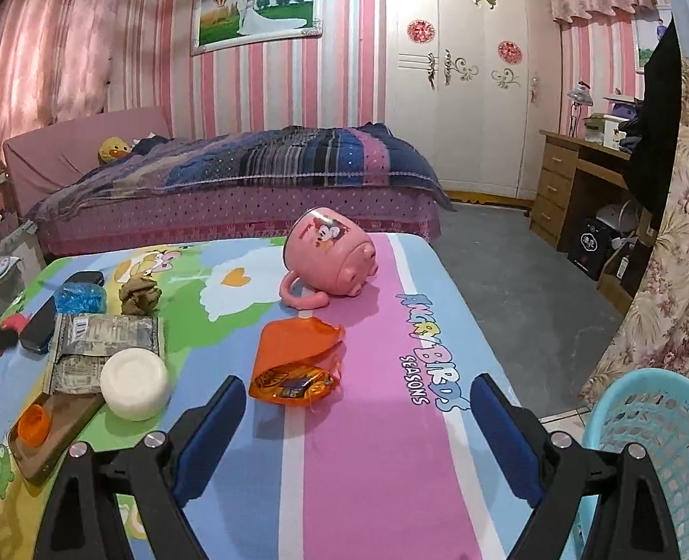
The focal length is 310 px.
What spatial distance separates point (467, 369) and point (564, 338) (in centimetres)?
104.1

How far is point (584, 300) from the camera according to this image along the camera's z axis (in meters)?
1.14

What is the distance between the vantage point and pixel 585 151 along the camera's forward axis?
1.24 m

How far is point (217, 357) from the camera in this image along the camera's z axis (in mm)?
234

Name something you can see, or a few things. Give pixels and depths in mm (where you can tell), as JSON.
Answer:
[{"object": "turquoise basket", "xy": [672, 471]}, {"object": "grey foil packet", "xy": [102, 347], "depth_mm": 200}, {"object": "bed", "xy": [236, 183], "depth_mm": 986}, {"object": "cartoon-print table", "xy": [385, 461], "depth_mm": 158}, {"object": "crumpled brown paper", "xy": [139, 295], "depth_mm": 254}, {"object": "tipped pink mug", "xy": [328, 260], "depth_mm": 275}]

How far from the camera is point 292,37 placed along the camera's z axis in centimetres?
218.7

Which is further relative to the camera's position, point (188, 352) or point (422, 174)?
point (422, 174)

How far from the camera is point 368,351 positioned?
0.780 ft

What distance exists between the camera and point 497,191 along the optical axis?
2.33 m

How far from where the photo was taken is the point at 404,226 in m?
1.04

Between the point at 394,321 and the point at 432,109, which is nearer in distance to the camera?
the point at 394,321

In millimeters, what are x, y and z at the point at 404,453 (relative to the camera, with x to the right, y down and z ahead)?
(36, 105, 162)

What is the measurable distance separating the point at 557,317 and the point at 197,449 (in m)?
1.35

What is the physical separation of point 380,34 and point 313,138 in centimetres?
187.7

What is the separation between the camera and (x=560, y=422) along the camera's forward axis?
630 millimetres

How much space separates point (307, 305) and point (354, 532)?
0.20 metres

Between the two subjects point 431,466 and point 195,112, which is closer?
point 431,466

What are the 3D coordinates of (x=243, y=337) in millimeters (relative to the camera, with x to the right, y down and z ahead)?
(-89, 50, 257)
